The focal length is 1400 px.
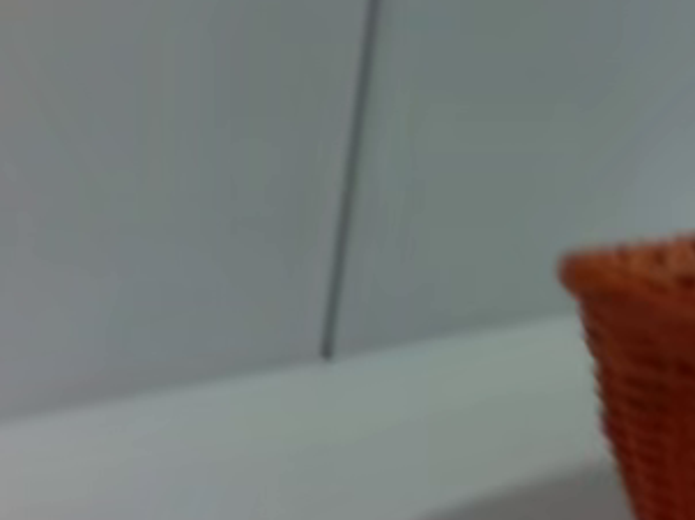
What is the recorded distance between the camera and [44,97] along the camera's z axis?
0.444 metres

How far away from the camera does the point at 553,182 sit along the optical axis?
621mm

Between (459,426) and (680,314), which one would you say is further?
(459,426)

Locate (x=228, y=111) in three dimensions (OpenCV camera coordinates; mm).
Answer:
(-42, -53, 495)

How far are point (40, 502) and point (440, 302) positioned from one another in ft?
0.719

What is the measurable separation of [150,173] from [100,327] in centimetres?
5.8

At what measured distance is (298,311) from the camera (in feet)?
1.811

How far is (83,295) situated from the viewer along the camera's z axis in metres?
0.482

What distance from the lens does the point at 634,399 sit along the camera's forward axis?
383 mm

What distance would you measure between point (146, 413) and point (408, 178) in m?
0.143

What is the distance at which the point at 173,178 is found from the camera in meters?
0.489

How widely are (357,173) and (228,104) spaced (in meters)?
0.072

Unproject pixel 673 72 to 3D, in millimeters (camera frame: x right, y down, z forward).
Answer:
(148, -86, 646)

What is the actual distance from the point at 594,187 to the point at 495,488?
0.623 ft

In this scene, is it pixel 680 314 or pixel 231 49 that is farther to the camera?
pixel 231 49

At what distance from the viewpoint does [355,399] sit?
549mm

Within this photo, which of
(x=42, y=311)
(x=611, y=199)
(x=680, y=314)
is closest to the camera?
(x=680, y=314)

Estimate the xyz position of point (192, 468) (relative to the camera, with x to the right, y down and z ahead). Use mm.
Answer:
(-52, 70, 477)

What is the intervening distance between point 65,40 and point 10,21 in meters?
0.021

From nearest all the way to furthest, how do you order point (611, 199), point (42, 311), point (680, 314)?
1. point (680, 314)
2. point (42, 311)
3. point (611, 199)

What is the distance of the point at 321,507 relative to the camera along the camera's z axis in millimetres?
466

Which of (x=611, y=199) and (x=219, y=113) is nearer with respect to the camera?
(x=219, y=113)

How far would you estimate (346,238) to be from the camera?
554 millimetres
